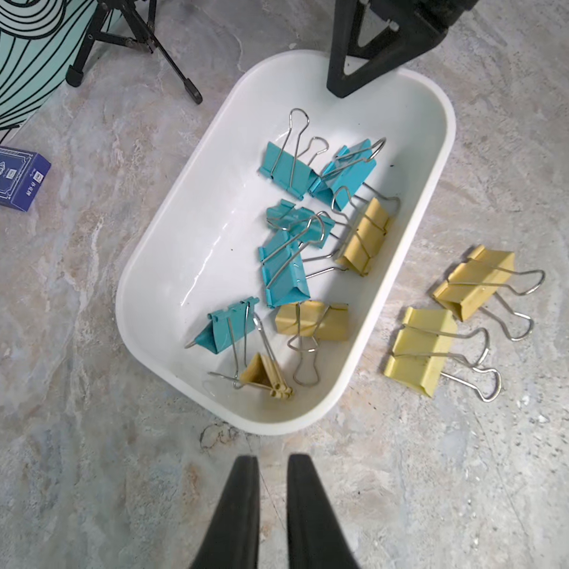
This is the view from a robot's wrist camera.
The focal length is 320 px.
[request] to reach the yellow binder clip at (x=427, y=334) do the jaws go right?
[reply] yep
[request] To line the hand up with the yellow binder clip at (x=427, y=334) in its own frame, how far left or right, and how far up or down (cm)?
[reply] right 10.3 centimeters, down 3.2 centimeters
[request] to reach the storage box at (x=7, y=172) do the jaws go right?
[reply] nope
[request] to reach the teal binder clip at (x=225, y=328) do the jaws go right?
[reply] nope
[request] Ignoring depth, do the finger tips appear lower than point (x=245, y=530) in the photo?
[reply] nope
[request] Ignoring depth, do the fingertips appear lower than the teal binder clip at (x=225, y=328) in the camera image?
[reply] yep
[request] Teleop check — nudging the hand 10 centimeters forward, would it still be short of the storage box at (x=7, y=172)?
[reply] yep
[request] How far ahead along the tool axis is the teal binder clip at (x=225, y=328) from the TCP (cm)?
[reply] around 12.2 centimeters
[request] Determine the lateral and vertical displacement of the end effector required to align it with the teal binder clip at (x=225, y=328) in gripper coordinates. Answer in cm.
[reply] left 3.2 centimeters, down 3.3 centimeters
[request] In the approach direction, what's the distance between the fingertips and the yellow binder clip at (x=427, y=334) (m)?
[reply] around 0.113 meters
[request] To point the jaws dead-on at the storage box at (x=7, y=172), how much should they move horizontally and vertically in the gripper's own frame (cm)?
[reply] left 29.0 centimeters, up 3.8 centimeters
